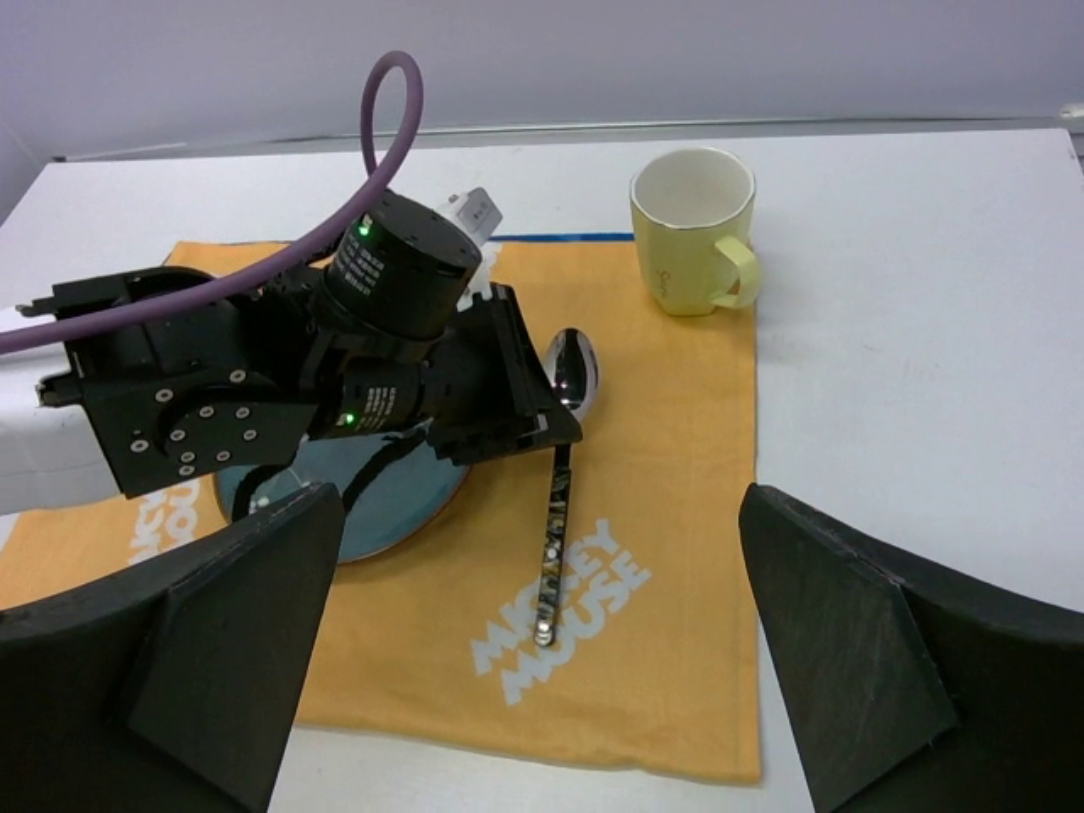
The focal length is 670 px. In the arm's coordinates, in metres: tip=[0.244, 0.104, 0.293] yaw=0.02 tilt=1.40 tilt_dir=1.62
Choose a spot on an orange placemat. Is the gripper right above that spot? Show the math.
Orange placemat: at (678, 558)
Where the gripper would land: (623, 686)
Offset right in the picture: about 0.040 m
Offset up in the picture: about 0.076 m
Picture right, in the arm's axes = (cos(yaw), sin(yaw)) = (cos(0.02), sin(0.02)) = (1.000, 0.020)
Picture up, in the arm's axes = (-sin(yaw), cos(yaw)) = (-0.020, 1.000)
Move = offset right * picture right + offset up * picture up = 0.040 * (1.000, 0.020) + 0.076 * (-0.020, 1.000) = (0.038, 0.077) m
Target = tip + move = (0.244, 0.104) + (0.038, 0.077) = (0.282, 0.181) m
Length of the move = sqrt(0.038^2 + 0.077^2) = 0.086 m
Lined up (within 0.02 m)? 0.086 >= 0.02, so no
